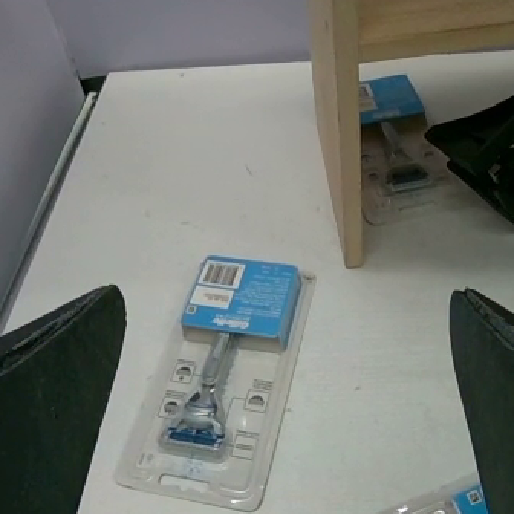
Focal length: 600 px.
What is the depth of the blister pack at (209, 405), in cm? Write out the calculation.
Real size ≈ 18.4 cm
Edges: (186, 498), (245, 260)
Size in the image = sqrt((245 - 186)^2 + (498 - 260)^2) = 245 px
Distance from the camera = focal length * real size / size in the image = 600 * 18.4 / 245 = 45.1 cm
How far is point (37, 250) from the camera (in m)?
0.556
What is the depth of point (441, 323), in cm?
47.0
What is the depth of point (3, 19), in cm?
58.8
